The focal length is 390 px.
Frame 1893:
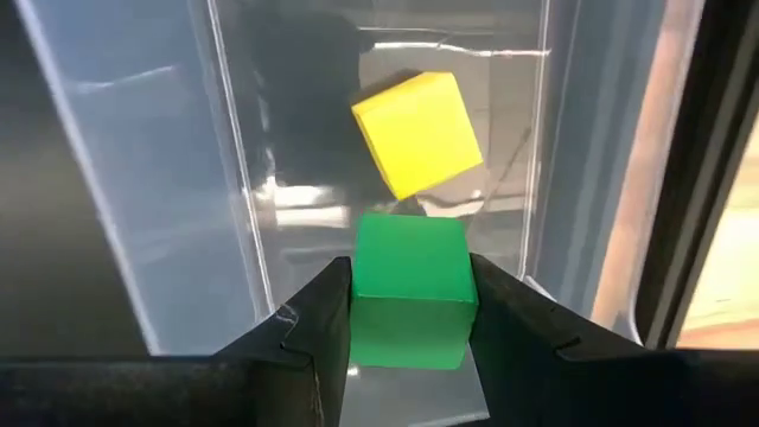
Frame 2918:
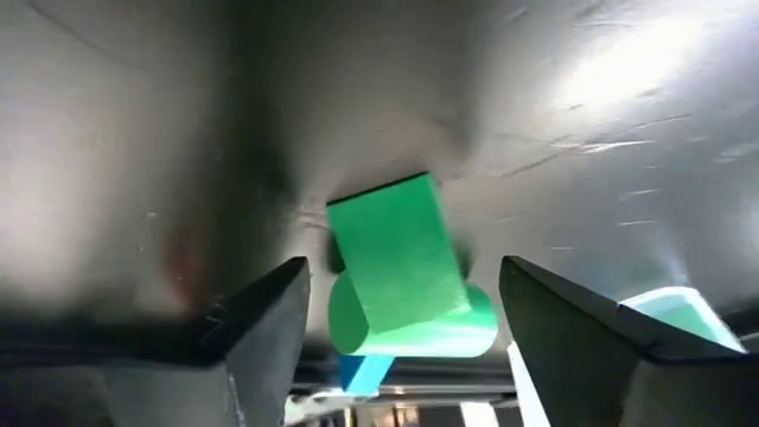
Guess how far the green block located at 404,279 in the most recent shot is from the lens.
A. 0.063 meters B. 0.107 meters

B

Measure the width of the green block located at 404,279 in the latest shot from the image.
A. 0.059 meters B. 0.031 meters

B

